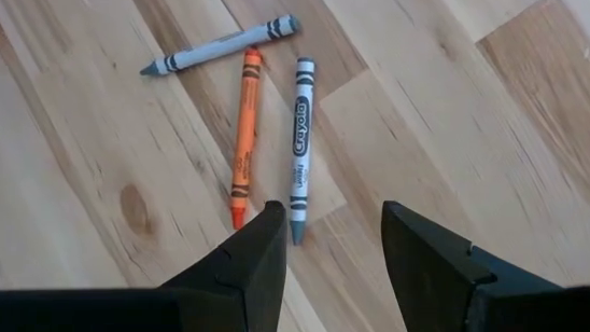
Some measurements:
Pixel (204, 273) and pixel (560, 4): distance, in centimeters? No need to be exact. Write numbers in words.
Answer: Eighteen centimetres.
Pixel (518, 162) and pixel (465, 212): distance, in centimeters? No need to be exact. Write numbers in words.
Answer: Three centimetres.
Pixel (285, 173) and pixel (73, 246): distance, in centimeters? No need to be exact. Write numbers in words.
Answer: Fifteen centimetres.
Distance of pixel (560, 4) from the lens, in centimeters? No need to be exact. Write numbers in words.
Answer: Fourteen centimetres.
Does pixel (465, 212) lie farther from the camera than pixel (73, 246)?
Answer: No.
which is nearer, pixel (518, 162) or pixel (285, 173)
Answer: Pixel (518, 162).
